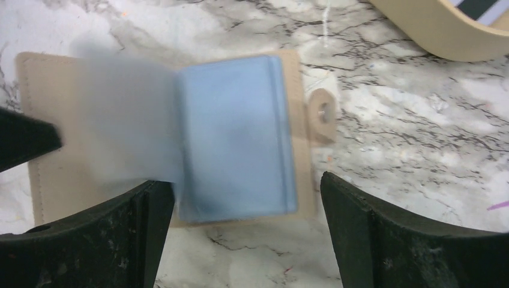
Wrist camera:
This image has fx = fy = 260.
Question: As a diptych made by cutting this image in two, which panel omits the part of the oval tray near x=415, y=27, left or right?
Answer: left

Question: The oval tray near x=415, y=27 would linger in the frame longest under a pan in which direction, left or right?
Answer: right

